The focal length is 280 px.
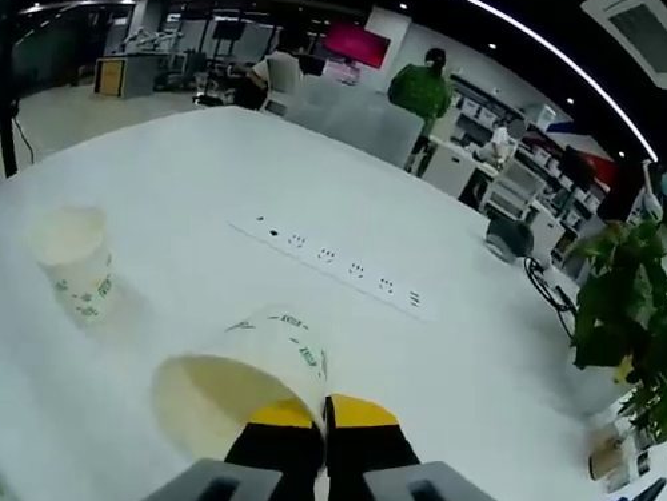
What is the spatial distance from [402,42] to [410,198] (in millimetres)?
3868

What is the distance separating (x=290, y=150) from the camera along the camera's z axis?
0.655 metres

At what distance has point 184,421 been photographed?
0.085 m

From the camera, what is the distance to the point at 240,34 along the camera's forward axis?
8.894ft

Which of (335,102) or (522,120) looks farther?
(522,120)

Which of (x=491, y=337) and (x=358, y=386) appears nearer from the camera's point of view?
(x=358, y=386)

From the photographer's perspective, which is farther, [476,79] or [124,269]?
[476,79]

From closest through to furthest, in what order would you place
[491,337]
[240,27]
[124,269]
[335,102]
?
[124,269], [491,337], [335,102], [240,27]

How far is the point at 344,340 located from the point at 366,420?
0.186m

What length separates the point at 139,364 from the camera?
0.169 metres

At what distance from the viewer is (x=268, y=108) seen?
1815 mm

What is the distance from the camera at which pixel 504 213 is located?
2163 mm

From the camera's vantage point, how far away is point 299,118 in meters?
0.869

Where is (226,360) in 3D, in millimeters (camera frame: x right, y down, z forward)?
(-35, 36, 83)

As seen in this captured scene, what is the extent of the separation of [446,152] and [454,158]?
0.084 metres

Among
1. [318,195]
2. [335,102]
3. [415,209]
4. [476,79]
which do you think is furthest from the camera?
[476,79]

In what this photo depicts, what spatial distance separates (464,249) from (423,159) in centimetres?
200.5

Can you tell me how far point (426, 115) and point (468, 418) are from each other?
199.3 cm

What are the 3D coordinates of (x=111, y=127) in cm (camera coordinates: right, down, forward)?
(-227.1, -130.0, 200.3)

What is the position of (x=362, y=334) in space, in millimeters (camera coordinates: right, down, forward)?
(30, 88, 283)

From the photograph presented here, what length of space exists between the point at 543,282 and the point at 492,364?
0.462 meters

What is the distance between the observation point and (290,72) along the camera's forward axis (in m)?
1.559

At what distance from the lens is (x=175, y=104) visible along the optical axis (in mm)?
3062
